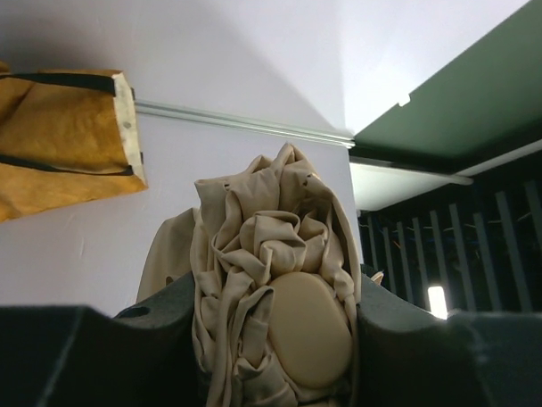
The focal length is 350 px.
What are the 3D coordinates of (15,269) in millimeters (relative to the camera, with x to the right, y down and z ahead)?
(-512, 132, 708)

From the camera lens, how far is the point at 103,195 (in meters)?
0.737

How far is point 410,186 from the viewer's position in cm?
204.1

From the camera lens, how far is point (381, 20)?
0.680 metres

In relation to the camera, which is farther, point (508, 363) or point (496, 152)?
point (496, 152)

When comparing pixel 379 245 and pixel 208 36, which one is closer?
pixel 208 36

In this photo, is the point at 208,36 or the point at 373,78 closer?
the point at 208,36

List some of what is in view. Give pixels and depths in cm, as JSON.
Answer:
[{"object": "umbrella", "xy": [275, 254], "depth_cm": 8.9}]

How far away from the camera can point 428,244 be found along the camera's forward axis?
2.183 m

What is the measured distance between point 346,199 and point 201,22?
661 mm

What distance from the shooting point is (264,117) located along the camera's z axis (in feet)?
3.327

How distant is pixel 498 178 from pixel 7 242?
204.1 centimetres

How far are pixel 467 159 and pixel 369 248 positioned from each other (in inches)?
43.53

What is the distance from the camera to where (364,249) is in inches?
108.06

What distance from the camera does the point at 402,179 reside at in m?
1.914

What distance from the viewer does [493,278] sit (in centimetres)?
175.8

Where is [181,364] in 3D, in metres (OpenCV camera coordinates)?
(-0.017, 0.030, 0.066)

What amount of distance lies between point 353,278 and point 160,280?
0.083 m
